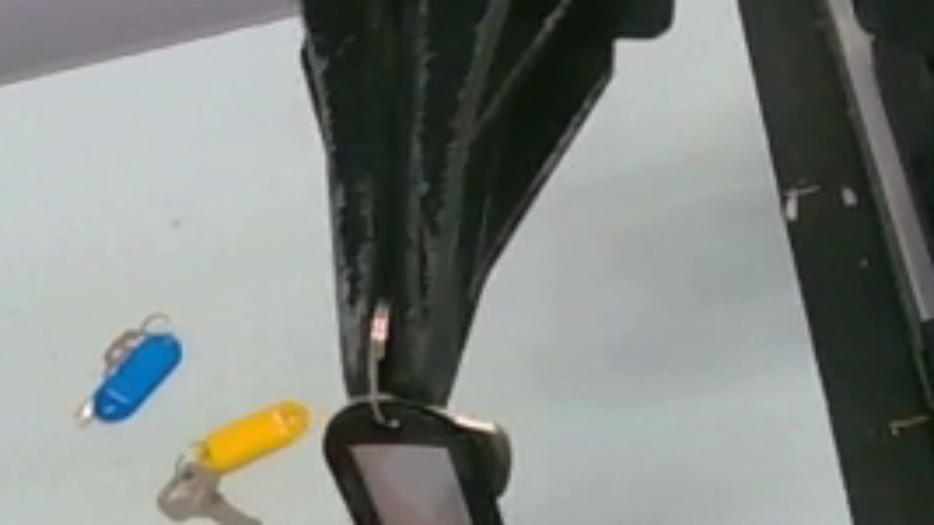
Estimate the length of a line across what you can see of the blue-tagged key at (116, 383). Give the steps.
Physical size ~ 5.6 cm
Endpoints: (80, 420), (169, 330)
Size in pixels = sqrt((169 - 80)**2 + (420 - 330)**2) = 127 px
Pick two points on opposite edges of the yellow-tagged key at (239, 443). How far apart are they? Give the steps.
Physical size ~ 5.1 cm
Endpoints: (197, 462), (309, 413)
Size in pixels = sqrt((309 - 197)**2 + (462 - 413)**2) = 122 px
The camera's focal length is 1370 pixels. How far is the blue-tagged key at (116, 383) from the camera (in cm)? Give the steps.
Distance from the camera = focal length * physical size / size in pixels = 1370 * 5.6 / 127 = 60.4 cm
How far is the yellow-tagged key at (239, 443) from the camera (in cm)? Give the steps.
Distance from the camera = focal length * physical size / size in pixels = 1370 * 5.1 / 122 = 57.3 cm
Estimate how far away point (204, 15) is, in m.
0.83
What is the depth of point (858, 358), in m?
0.53
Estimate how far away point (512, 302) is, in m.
0.58
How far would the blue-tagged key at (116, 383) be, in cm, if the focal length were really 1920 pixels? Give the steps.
Distance from the camera = focal length * physical size / size in pixels = 1920 * 5.6 / 127 = 84.7 cm
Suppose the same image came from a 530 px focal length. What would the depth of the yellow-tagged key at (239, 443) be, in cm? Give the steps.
Distance from the camera = focal length * physical size / size in pixels = 530 * 5.1 / 122 = 22.2 cm
